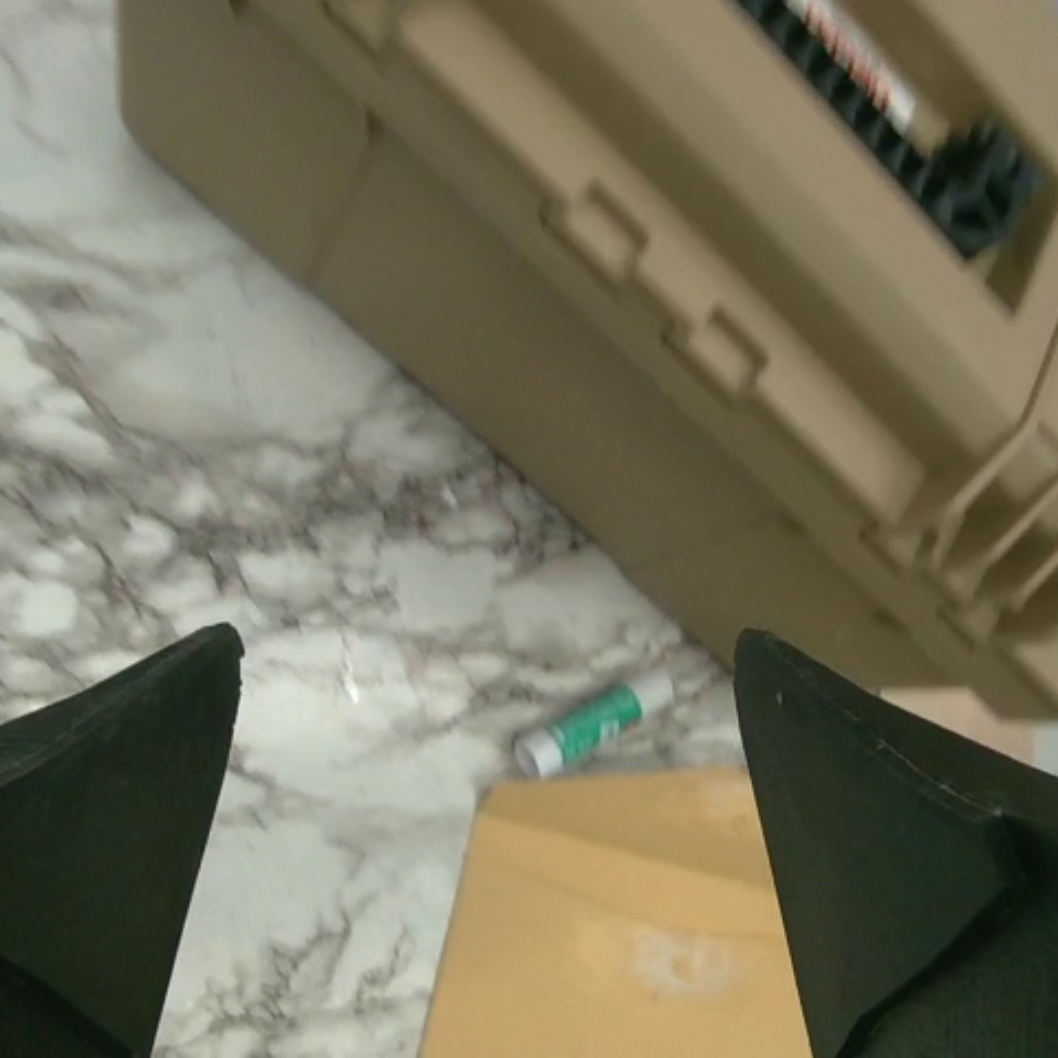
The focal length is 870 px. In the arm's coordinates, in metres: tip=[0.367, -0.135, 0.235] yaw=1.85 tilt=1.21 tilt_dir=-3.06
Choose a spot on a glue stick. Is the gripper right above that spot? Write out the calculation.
Glue stick: at (565, 743)
Going straight down, the gripper lands at: (244, 733)
Gap right in the image: about 0.136 m
Gap up in the image: about -0.001 m
Image right, in the arm's axes = (cos(yaw), sin(yaw)) = (cos(1.85), sin(1.85)) = (-0.276, 0.961)
Image up, in the arm's axes = (-sin(yaw), cos(yaw)) = (-0.961, -0.276)
Move = gap right * image right + gap up * image up = 0.136 * (-0.276, 0.961) + (-0.001) * (-0.961, -0.276) = (-0.037, 0.131) m
New position = tip + move = (0.367, -0.135) + (-0.037, 0.131) = (0.330, -0.004) m
Distance to move = sqrt((-0.037)^2 + 0.131^2) = 0.136 m
Lined up (within 0.02 m)? 0.136 >= 0.02, so no
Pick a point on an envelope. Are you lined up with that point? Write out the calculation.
Envelope: at (618, 920)
Going straight down, the gripper lands at: (244, 733)
Gap right in the image: about 0.173 m
Gap up in the image: about -0.079 m
Image right, in the arm's axes = (cos(yaw), sin(yaw)) = (cos(1.85), sin(1.85)) = (-0.276, 0.961)
Image up, in the arm's axes = (-sin(yaw), cos(yaw)) = (-0.961, -0.276)
Move = gap right * image right + gap up * image up = 0.173 * (-0.276, 0.961) + (-0.079) * (-0.961, -0.276) = (0.028, 0.188) m
New position = tip + move = (0.367, -0.135) + (0.028, 0.188) = (0.395, 0.053) m
Distance to move = sqrt(0.028^2 + 0.188^2) = 0.190 m
Lined up (within 0.02 m)? 0.190 >= 0.02, so no
